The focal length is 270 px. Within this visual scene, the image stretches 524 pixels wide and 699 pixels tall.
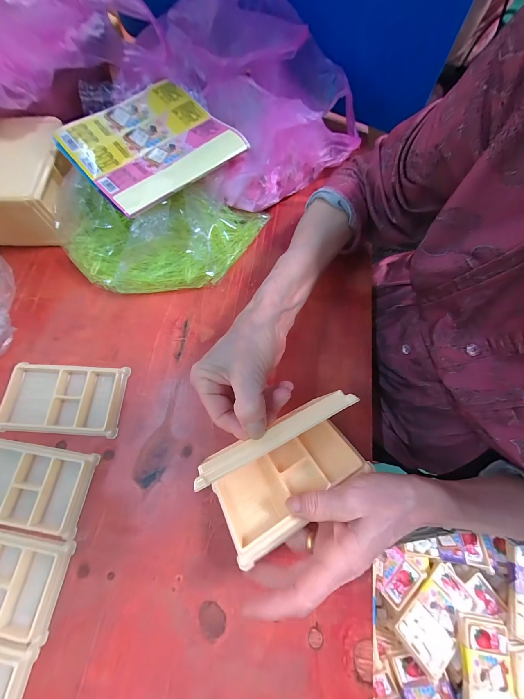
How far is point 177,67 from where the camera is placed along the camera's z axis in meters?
0.393

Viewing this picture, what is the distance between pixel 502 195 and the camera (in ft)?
0.640

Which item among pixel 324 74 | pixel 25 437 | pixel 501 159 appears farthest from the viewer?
pixel 324 74

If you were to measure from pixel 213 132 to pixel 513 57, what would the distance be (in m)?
0.290

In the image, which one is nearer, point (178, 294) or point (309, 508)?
point (309, 508)

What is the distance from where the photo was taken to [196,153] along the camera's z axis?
0.323 m

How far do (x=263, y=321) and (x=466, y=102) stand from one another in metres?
0.210

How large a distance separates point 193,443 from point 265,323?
0.174m

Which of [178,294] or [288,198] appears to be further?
[288,198]

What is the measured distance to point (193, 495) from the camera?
28.0 cm

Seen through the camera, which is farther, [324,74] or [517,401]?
[324,74]

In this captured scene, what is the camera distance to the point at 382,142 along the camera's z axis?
280mm

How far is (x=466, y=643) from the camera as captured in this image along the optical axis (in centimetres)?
38.8

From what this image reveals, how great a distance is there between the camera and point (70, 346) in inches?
13.26

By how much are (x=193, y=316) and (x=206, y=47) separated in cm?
36.1

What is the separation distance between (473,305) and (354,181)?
0.171m

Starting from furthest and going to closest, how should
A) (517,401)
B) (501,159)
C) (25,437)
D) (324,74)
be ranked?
(324,74) → (25,437) → (517,401) → (501,159)

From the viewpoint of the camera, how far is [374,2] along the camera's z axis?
23.3 cm

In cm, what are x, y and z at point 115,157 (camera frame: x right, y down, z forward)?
(-17.7, -23.1, 32.2)

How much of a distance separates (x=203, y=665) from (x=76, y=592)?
135mm

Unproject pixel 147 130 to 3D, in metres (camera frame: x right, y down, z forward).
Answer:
(-0.146, -0.277, 0.338)

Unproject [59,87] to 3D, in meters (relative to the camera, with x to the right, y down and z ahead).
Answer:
(-0.286, -0.370, 0.377)

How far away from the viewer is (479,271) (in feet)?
0.744
